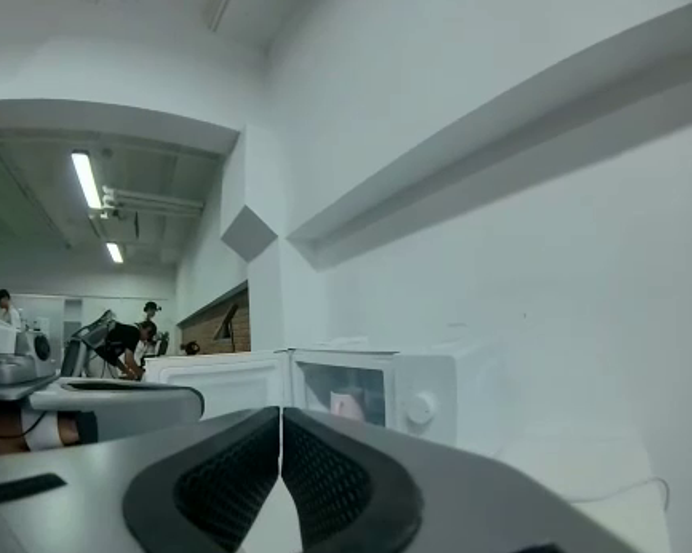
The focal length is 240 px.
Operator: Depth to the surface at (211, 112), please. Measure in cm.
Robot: 102.7 centimetres.
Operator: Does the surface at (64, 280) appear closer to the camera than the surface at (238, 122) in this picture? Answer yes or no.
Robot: No.
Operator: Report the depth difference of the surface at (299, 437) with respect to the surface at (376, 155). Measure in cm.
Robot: -59.2 centimetres.
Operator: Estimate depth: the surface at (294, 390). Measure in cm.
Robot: 57.9 centimetres.
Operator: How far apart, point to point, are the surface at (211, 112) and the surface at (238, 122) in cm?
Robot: 15.9 centimetres.
